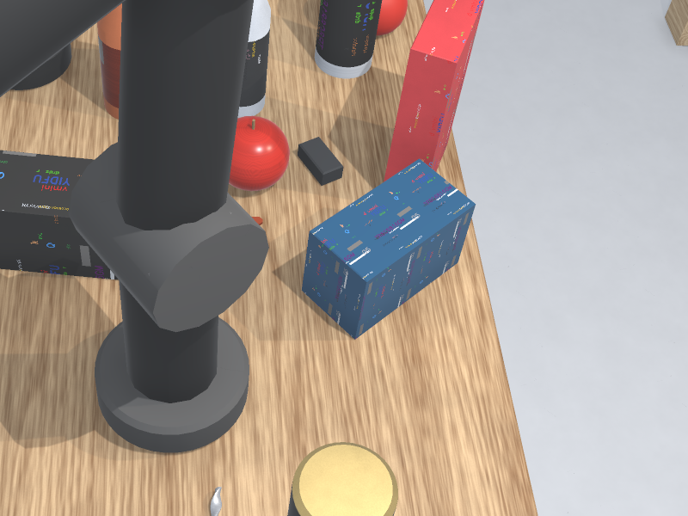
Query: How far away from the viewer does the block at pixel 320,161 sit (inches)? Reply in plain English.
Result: About 38.8 inches.
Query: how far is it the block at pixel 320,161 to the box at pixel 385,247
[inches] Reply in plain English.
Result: roughly 6.5 inches
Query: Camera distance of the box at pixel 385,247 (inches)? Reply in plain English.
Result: It's 33.5 inches away.
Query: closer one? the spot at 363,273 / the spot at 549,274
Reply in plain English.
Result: The spot at 363,273 is closer to the camera.
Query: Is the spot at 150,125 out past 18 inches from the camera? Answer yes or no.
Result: yes
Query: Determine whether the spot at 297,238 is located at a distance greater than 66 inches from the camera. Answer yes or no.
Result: no
